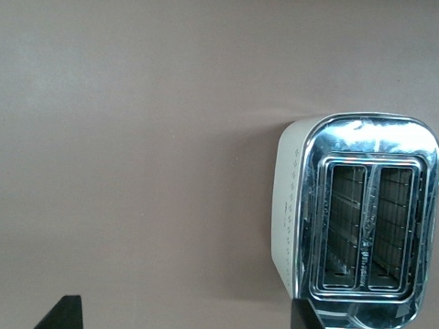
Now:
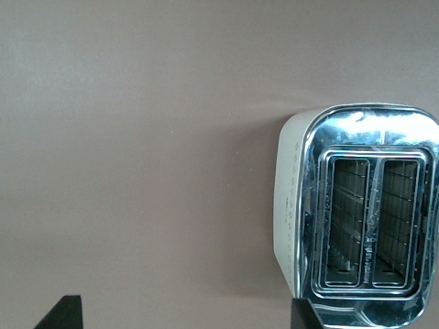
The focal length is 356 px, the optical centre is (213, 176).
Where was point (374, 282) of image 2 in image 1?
[370, 285]
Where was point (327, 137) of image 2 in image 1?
[327, 144]
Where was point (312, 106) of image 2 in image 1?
[311, 114]
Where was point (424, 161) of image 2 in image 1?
[419, 169]
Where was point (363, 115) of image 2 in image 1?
[361, 124]
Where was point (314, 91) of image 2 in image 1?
[313, 99]
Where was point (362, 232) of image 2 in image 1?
[359, 236]
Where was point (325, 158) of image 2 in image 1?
[324, 164]
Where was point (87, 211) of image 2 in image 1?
[88, 213]
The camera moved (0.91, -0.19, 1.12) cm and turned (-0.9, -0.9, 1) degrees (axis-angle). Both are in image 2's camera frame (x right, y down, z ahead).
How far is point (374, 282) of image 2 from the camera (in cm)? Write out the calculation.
Match in image 1: (370, 285)
Lens distortion: small
With the camera's turn undone = (370, 285) rotated by (0.9, 0.9, -1) degrees = (378, 277)
Disparity in y = 277 − 282 = -5 px, too small to triangulate
Depth by eye ≈ 39.3 cm
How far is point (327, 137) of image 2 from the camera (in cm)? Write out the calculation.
Match in image 1: (327, 144)
Lens distortion: small
With the camera's turn undone = (327, 144) rotated by (0.9, 0.9, -1) degrees = (333, 136)
Disparity in x = 333 − 327 = 6 px, too small to triangulate
Depth by eye ≈ 36.2 cm
